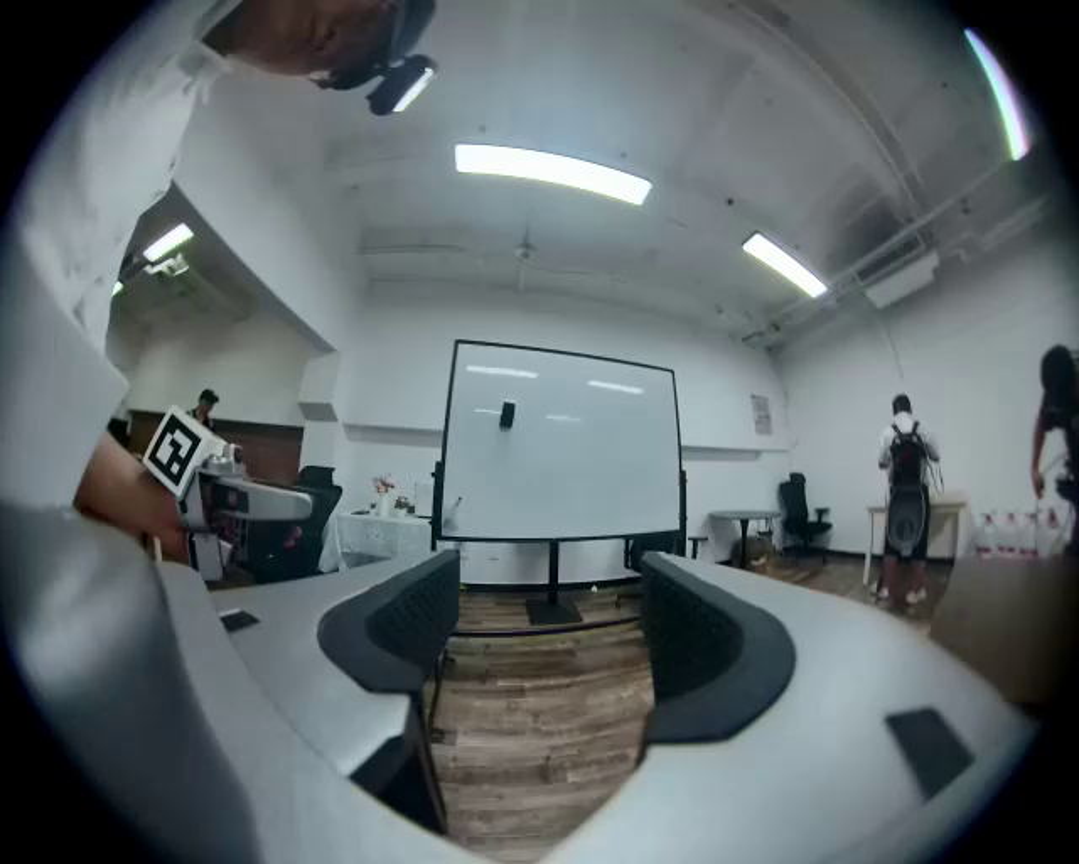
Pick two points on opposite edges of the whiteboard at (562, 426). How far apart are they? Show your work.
Real size ≈ 91.2 cm
Edge pixels: (559, 539), (565, 352)
Size in the image = sqrt((565 - 559)^2 + (539 - 352)^2) = 187 px
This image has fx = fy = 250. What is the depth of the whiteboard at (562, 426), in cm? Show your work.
Distance from the camera = focal length * real size / size in the image = 250 * 91.2 / 187 = 121.9 cm
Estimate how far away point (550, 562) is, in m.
1.96
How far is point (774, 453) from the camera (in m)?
3.00
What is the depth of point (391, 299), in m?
2.46
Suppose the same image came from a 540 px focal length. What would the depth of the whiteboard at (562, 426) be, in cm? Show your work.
Distance from the camera = focal length * real size / size in the image = 540 * 91.2 / 187 = 263.4 cm
